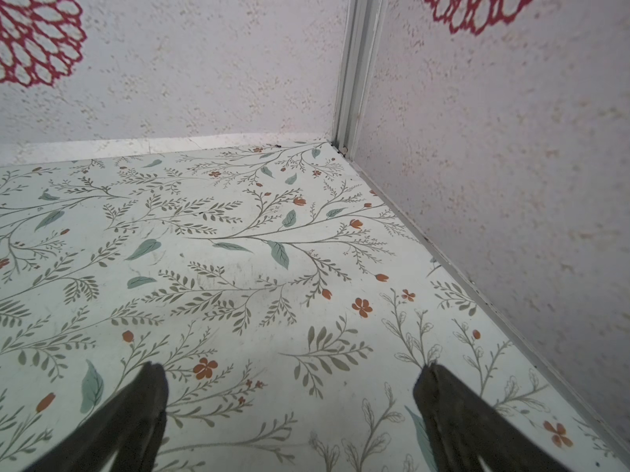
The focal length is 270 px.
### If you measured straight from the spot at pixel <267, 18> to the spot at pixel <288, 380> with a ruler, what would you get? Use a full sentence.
From the spot at pixel <267, 18> to the spot at pixel <288, 380> it is 0.440 meters.

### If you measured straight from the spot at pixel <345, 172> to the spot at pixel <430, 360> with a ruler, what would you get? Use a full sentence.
From the spot at pixel <345, 172> to the spot at pixel <430, 360> it is 0.259 meters.

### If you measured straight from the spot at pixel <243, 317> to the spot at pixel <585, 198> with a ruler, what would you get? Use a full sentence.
From the spot at pixel <243, 317> to the spot at pixel <585, 198> it is 0.285 meters.

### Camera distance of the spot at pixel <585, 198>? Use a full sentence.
Relative to the camera, the spot at pixel <585, 198> sits at a depth of 0.222 meters.

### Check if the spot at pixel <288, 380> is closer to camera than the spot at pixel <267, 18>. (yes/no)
yes

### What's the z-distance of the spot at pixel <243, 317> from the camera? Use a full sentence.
Seen from the camera, the spot at pixel <243, 317> lies at a depth of 0.207 meters.

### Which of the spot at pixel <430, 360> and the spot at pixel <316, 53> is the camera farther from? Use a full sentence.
Comparing the spot at pixel <430, 360> with the spot at pixel <316, 53>, the object at greater depth is the spot at pixel <316, 53>.

